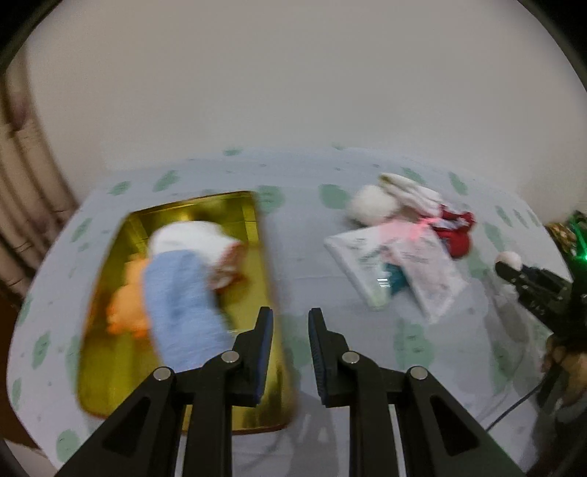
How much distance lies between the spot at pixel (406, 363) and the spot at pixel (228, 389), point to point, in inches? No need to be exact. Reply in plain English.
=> In the real scene, the spot at pixel (406, 363) and the spot at pixel (228, 389) are separated by 6 in, point to point.
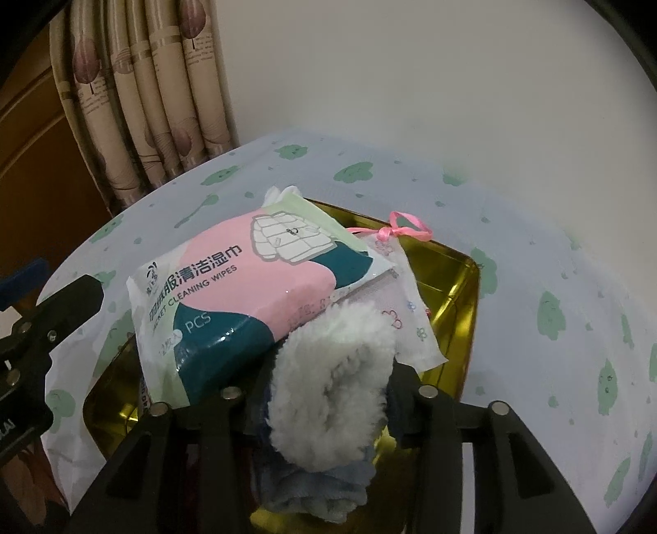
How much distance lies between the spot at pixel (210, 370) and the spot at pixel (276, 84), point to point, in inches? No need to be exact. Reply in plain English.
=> In the real scene, the spot at pixel (210, 370) and the spot at pixel (276, 84) are separated by 18 in, point to point.
